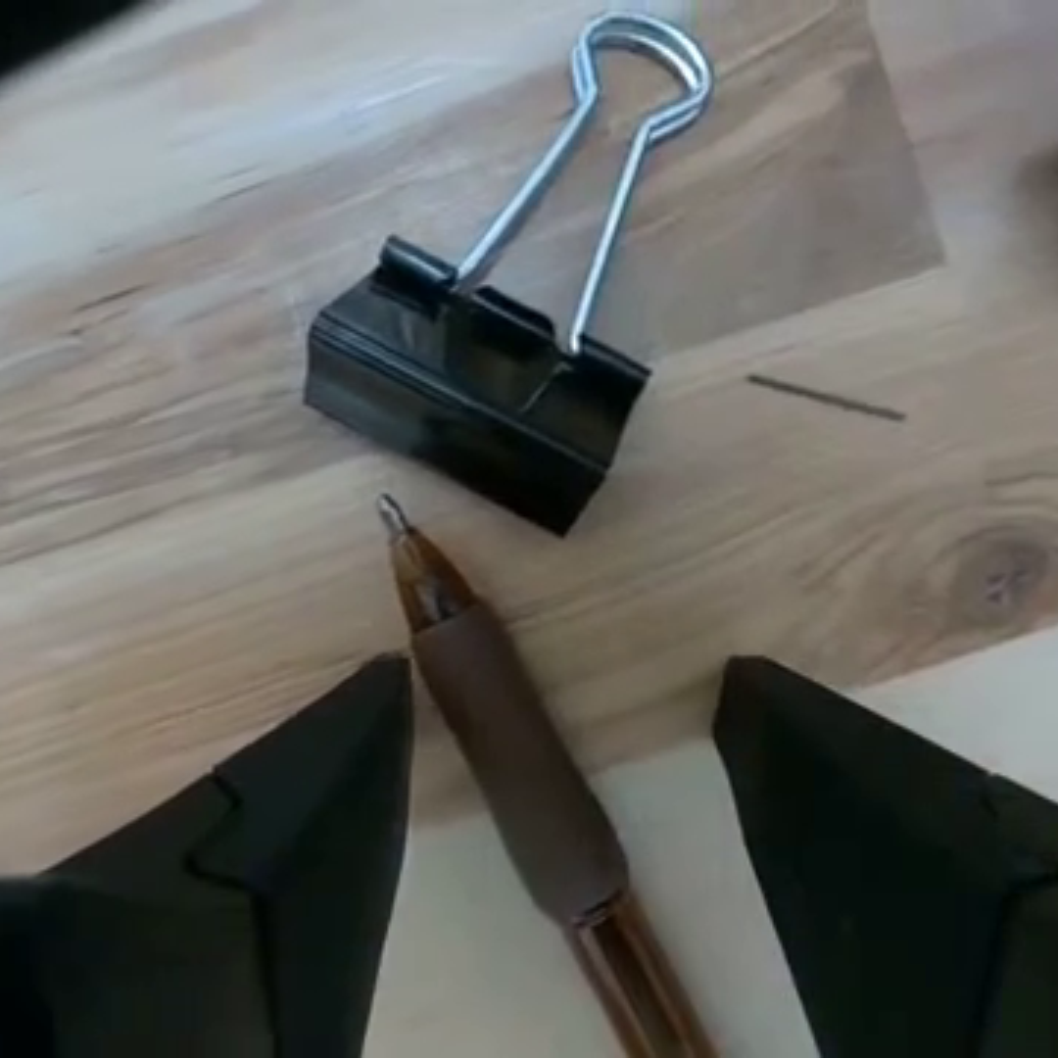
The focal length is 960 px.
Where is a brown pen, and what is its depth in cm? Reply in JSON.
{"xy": [515, 771], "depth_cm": 10.2}
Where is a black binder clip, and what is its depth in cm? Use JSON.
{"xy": [471, 365], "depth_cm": 9.6}
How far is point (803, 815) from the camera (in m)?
0.086
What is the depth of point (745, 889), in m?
0.106
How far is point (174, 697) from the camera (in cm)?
10.5
